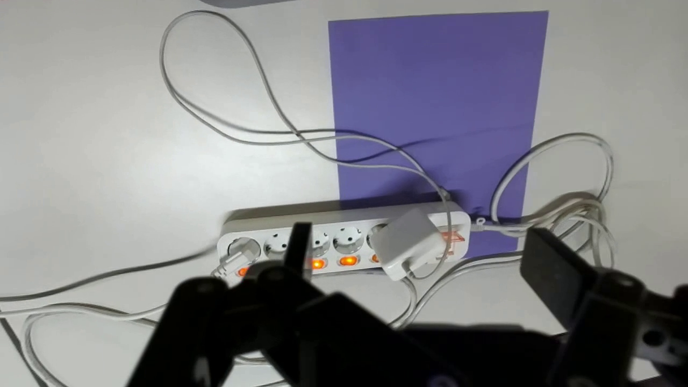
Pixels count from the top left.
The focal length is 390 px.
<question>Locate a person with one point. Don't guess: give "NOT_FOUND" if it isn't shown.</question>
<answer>NOT_FOUND</answer>
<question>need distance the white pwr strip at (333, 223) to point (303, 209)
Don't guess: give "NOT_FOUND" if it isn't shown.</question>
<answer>5.2 centimetres.</answer>
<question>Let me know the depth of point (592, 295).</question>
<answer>10.0 centimetres.</answer>
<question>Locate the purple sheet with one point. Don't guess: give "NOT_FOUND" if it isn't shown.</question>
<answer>(430, 91)</answer>
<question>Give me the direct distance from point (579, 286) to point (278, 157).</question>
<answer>39.1 centimetres.</answer>
